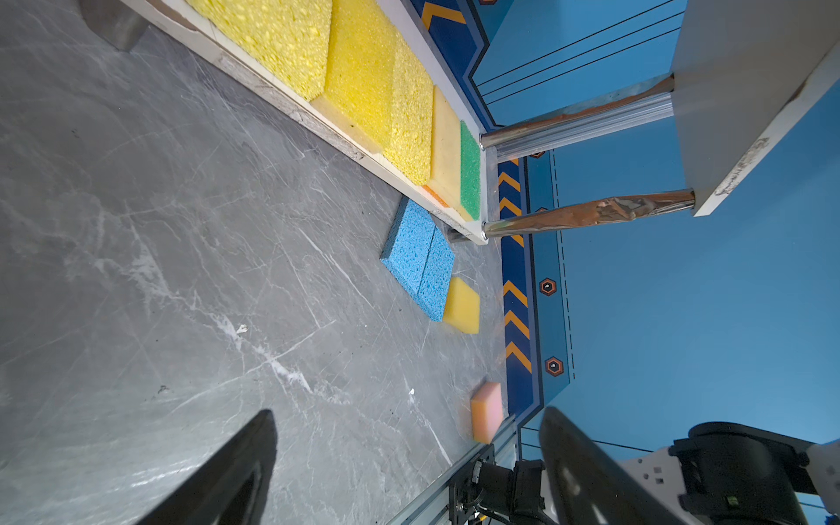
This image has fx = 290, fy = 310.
Q: How big is the gap between the gripper tips and the yellow sponge at (462,310)? (in centimeters) Number only.
A: 41.6
Q: Does reaching the light blue sponge at (433,290) mean moving the hand left or right?
A: right
Q: How far ahead of your fingertips is the light blue sponge at (433,290), counting only the way the gripper faces? (in centimeters) Number only.
A: 30.6
